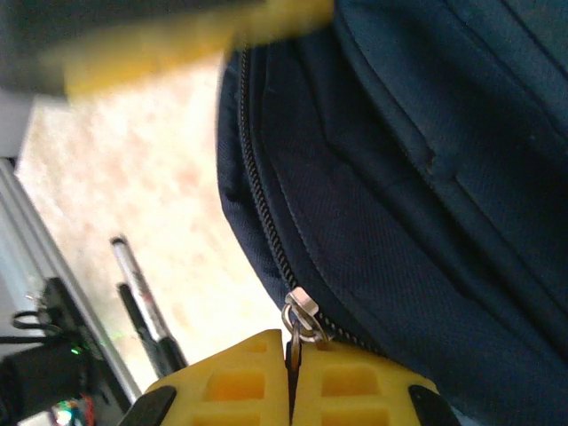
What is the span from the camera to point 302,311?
8.6 centimetres

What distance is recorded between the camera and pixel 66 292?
1.255 feet

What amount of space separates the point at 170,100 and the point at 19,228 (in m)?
0.331

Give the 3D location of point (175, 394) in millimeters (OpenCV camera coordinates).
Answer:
(-19, 31, 61)

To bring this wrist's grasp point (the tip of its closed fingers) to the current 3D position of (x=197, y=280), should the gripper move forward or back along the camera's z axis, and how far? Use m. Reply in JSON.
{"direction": "forward", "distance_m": 0.173}

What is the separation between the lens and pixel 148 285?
0.987ft

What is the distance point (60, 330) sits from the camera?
369 millimetres

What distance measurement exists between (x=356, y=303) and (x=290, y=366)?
2.4 cm

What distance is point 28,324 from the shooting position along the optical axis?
36.5cm

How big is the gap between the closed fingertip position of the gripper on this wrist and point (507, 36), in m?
0.141

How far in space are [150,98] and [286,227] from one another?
24.1 cm

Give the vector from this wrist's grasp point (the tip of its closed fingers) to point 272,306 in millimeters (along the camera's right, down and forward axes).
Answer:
(-8, 23, 133)

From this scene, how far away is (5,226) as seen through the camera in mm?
478

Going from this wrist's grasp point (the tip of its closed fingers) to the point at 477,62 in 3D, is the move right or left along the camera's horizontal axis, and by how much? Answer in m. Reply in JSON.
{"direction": "right", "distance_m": 0.077}

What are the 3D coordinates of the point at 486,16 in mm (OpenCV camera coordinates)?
(80, -80, 137)

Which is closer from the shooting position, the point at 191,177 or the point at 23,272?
the point at 191,177

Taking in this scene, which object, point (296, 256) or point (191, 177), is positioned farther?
point (191, 177)

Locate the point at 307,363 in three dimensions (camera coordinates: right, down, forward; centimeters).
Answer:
(0.5, 3.0, 7.2)

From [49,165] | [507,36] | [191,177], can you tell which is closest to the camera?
[507,36]

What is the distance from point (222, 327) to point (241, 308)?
2.6 centimetres

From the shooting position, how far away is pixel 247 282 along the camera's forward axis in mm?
238

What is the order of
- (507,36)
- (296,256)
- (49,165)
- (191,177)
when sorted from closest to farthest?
1. (296,256)
2. (507,36)
3. (191,177)
4. (49,165)

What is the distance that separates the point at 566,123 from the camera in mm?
123

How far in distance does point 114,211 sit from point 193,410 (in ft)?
1.006

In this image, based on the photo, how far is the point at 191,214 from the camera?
0.266 metres

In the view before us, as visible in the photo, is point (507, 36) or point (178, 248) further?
point (178, 248)

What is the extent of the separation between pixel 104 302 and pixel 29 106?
29.5 centimetres
